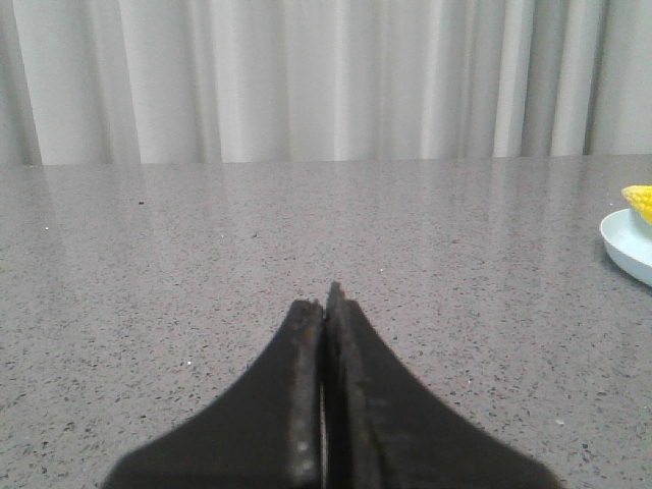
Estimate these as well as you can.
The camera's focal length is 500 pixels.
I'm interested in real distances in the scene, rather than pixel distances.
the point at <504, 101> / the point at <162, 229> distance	51.7 cm.
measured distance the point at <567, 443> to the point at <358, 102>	58.6 cm.
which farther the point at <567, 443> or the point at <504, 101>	The point at <504, 101>.
